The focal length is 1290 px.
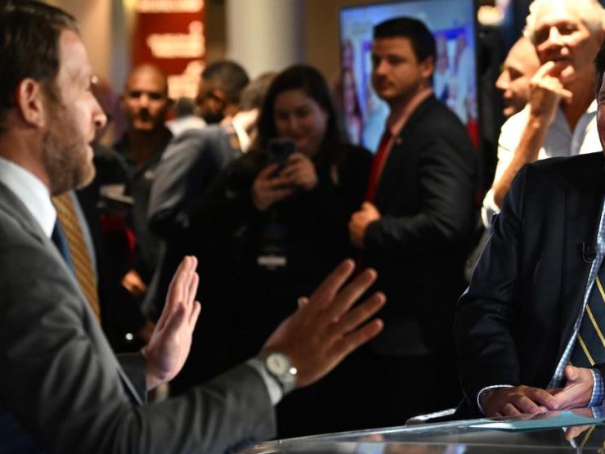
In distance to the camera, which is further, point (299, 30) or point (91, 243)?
point (299, 30)

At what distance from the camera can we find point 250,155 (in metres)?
4.97

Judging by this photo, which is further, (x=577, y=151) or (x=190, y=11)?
(x=190, y=11)

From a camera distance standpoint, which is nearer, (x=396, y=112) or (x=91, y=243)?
(x=91, y=243)

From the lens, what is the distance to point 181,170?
543cm

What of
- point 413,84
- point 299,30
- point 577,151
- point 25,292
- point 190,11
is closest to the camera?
point 25,292

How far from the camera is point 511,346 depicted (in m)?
2.80

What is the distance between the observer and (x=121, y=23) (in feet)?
48.8

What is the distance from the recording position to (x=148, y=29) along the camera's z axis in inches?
544

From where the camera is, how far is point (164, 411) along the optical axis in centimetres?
177

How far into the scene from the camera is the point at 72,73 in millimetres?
1963

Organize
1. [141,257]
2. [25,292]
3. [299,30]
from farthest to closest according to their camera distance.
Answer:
[299,30]
[141,257]
[25,292]

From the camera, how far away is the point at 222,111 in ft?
21.9

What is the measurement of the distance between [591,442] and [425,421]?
624mm

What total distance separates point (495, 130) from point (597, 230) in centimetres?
220

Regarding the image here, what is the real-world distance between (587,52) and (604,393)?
53.9 inches

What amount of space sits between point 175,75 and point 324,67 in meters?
3.90

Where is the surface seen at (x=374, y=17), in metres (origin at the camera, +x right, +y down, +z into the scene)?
(0.30, -0.87, 5.36)

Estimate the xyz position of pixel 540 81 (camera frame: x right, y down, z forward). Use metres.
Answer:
(0.66, -0.40, 3.55)

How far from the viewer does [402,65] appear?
15.4 ft

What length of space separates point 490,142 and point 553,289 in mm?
2148

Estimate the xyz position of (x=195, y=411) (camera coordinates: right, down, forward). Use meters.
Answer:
(-0.15, 0.25, 1.79)

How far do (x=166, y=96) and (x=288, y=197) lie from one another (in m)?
2.33
